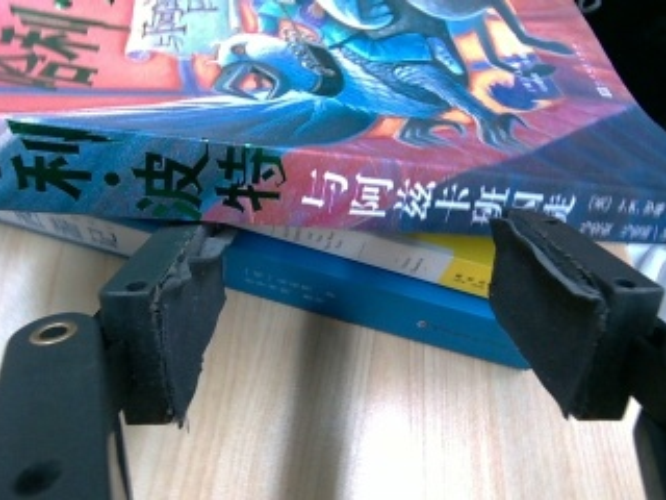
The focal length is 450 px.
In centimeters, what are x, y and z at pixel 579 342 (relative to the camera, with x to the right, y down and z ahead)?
(4.2, 1.6, 7.6)

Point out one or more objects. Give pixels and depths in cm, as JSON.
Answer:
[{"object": "blue book", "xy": [388, 307], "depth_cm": 15.8}]

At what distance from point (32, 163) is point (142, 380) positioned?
0.225 feet

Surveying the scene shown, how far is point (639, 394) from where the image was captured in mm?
72

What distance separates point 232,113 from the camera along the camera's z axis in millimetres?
106

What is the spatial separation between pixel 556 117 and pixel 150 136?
123 millimetres

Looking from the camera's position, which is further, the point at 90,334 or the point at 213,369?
the point at 213,369

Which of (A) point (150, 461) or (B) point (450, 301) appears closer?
(A) point (150, 461)

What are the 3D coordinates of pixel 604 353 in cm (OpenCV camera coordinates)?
(4.5, 1.7, 7.4)

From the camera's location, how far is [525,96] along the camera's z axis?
0.15 metres

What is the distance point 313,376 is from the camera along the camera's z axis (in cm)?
15.8

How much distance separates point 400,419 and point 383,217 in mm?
74

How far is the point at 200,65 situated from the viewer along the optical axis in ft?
0.40

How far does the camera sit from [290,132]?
105 millimetres

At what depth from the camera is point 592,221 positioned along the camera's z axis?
0.413 feet

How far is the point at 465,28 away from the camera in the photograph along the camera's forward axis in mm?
176

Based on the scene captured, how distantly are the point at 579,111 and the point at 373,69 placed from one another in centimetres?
7.2

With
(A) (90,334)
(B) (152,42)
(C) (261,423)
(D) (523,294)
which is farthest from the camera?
(C) (261,423)
